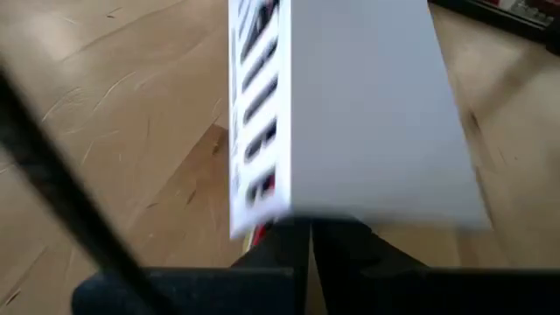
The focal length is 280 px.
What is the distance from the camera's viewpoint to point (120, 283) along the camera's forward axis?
0.113 feet

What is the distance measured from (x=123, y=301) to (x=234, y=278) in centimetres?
1.5

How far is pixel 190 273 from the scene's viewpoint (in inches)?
1.35

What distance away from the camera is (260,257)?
0.060 meters

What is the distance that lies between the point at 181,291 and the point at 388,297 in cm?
3.1

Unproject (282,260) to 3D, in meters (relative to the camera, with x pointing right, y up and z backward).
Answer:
(0.000, -0.021, -0.060)

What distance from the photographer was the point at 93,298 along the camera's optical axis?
0.116 feet

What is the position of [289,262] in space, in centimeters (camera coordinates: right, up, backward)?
(0.2, -2.1, -5.9)

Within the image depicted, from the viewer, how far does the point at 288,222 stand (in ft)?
0.262

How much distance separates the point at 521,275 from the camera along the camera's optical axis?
3.4cm

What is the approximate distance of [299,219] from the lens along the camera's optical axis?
0.267 ft

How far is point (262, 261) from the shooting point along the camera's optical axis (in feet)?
0.194

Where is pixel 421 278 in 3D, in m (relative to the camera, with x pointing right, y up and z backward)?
(0.018, -0.015, -0.036)

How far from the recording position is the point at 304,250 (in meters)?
0.065
